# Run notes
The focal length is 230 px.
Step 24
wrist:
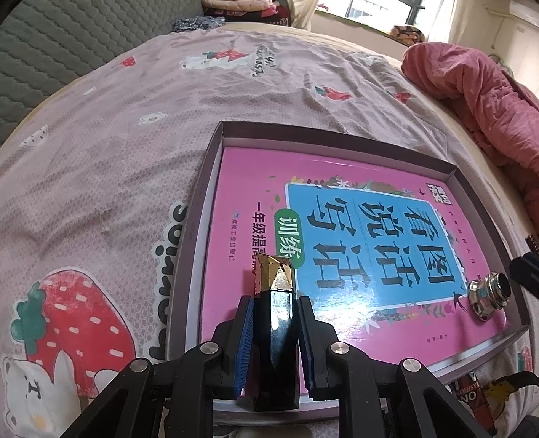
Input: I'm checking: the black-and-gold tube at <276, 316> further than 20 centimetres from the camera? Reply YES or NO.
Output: NO
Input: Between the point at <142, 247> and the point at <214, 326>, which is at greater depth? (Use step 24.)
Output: The point at <142, 247>
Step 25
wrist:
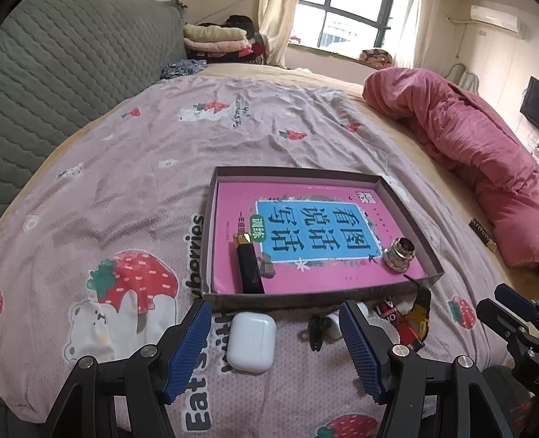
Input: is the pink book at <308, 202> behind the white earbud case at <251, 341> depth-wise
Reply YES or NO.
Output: YES
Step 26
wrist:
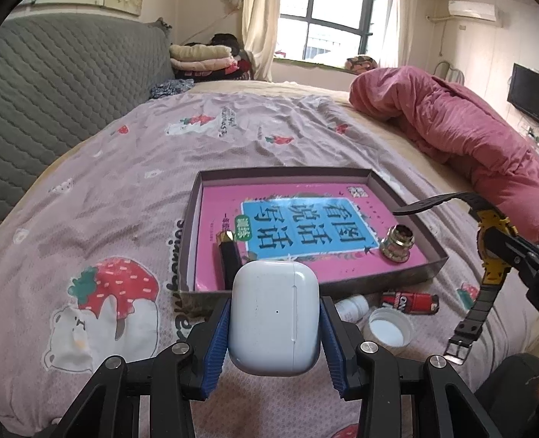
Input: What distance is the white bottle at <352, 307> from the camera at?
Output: 19.6 centimetres
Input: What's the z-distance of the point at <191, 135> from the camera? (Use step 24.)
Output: 23.4 centimetres
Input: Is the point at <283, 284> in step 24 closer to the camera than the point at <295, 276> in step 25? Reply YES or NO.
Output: YES
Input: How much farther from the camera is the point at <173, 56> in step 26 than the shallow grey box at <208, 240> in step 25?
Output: 115.0 centimetres
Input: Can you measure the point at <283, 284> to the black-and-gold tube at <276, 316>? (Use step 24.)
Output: 1.7 centimetres
